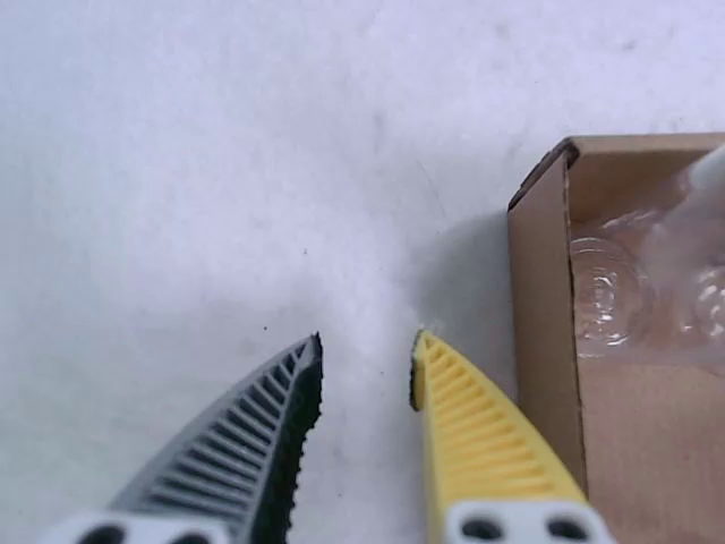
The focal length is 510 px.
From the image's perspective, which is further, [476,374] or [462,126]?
[462,126]

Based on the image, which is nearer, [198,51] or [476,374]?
[476,374]

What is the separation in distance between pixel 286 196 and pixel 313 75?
0.040 m

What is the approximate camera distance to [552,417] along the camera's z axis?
12.1cm

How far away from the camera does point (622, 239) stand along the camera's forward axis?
0.155 meters

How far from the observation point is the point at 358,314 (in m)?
0.153

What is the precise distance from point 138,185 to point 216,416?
8.7cm

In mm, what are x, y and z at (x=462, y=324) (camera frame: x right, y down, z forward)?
(33, 17, 154)

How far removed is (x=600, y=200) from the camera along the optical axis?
5.39 inches

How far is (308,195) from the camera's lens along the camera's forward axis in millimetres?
158

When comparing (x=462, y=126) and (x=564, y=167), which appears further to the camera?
(x=462, y=126)

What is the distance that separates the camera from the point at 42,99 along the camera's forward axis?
0.521 ft

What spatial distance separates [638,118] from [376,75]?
8.5 cm

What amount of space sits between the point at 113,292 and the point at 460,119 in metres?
0.118

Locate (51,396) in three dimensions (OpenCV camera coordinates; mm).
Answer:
(-85, 36, 147)

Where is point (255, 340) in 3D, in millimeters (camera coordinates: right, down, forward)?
(-28, 21, 151)

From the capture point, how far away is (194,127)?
0.523ft

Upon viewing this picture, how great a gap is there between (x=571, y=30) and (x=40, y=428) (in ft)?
0.668

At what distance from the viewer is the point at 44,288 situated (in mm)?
151

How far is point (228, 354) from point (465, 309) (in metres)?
0.071

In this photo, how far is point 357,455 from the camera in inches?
5.80
